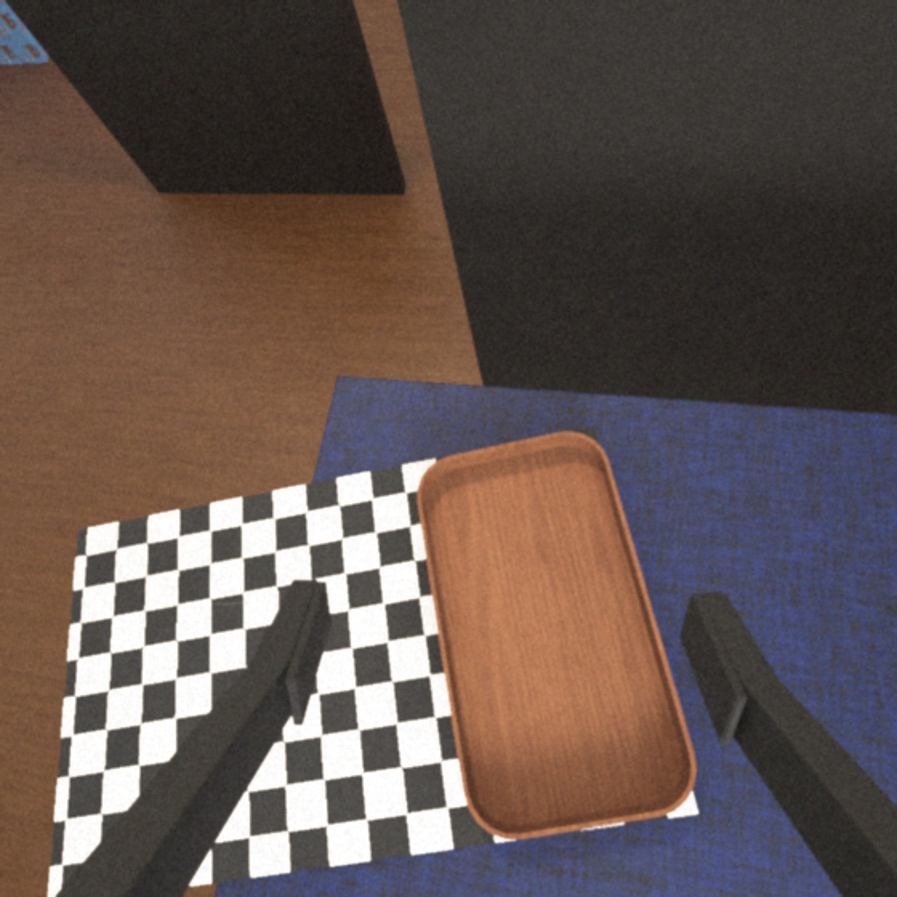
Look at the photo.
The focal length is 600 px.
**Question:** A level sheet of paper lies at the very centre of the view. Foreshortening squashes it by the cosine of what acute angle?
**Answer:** 23°.

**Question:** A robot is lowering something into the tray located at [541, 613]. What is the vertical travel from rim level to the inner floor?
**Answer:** 2.0cm.

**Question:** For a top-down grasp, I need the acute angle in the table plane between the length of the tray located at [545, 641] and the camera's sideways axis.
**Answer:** 80°.

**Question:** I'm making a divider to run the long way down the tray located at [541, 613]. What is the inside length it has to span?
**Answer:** 20.9cm.

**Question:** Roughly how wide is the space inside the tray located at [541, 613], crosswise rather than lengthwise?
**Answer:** 11.6cm.

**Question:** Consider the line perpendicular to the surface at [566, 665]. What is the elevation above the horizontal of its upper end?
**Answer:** 90°.

